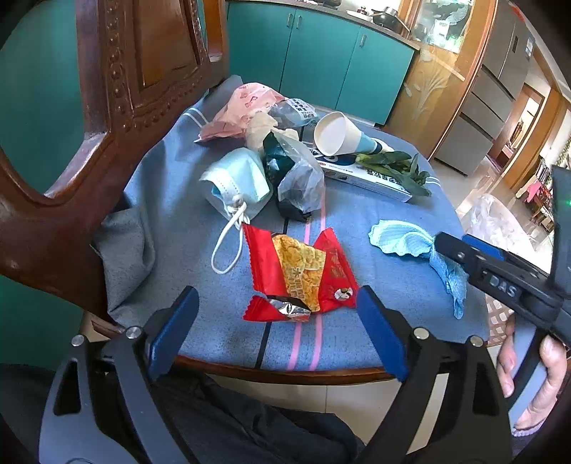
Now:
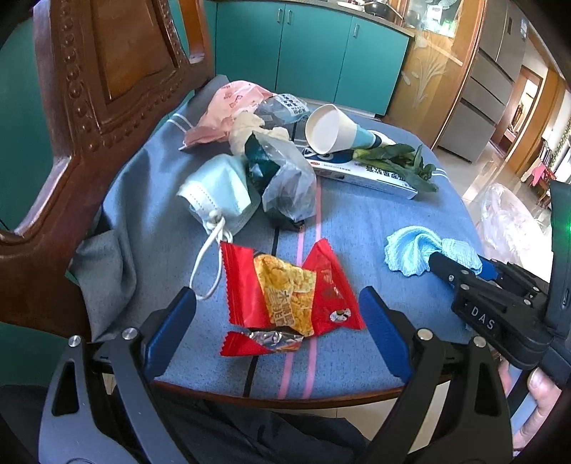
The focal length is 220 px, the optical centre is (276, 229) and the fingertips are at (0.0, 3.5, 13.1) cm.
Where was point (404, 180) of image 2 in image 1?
[400, 184]
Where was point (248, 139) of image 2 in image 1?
[266, 136]
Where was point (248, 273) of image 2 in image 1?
[267, 250]
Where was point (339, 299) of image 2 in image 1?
[343, 278]
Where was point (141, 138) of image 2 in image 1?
[166, 126]
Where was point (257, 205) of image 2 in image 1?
[270, 196]
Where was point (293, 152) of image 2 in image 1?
[305, 151]
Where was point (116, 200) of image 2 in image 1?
[137, 181]
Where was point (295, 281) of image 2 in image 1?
[307, 259]
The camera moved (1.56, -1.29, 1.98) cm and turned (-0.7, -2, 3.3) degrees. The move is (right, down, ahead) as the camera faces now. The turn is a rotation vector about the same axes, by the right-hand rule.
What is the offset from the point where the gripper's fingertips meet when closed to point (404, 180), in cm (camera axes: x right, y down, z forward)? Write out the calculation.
Match in image 1: (400, 184)
Lens distortion: too large to triangulate
Estimated depth ≈ 21.1 cm
Right of the camera ≈ 14.3 cm
Down from the camera ≈ -5.5 cm
From the fingertips = (right, down, depth) - fingertips = (14.3, -5.5, 21.1) - (0.0, 3.5, 13.1) = (14.3, -9.0, 8.0) cm
Between the fingers? no
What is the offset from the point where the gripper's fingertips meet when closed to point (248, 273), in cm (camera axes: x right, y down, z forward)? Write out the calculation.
Match in image 1: (267, 250)
Lens distortion: small
Corrected for the turn = (267, 250) rotated by (0.7, 2, -3.3) degrees = (276, 248)
Parallax in x = 276 - 248 = 28 px
Pixels from centre = 276 - 276 = 0 px
Depth = (focal length · move right - pixels from centre · move ahead) / parallax = (220 · 1.56 - 0 · 1.98) / 28 = (343.2 - 0) / 28 = 343.2 / 28 = 12.3 cm
Right of the camera = (x - centre x) · depth / focal length = (248 - 276) · 12.3 / 220 = -1.6 cm
Down from the camera = (y - centre y) · depth / focal length = (273 - 229) · 12.3 / 220 = 2.5 cm
From the fingertips = (right, down, depth) - fingertips = (-1.6, 2.5, 12.3) - (0.0, 3.5, 13.1) = (-1.6, -1.0, -0.8) cm
Between the fingers? maybe
